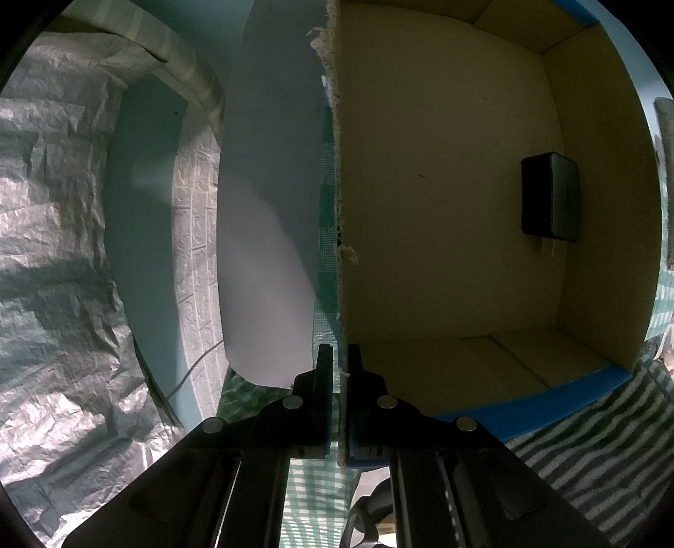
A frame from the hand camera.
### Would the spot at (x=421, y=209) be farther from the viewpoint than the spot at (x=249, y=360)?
No

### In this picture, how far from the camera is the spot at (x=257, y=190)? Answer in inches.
~6.2 in

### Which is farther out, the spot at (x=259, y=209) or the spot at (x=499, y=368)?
The spot at (x=259, y=209)

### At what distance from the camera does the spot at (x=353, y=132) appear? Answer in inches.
~5.8 in

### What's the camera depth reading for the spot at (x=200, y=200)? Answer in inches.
~20.3 in

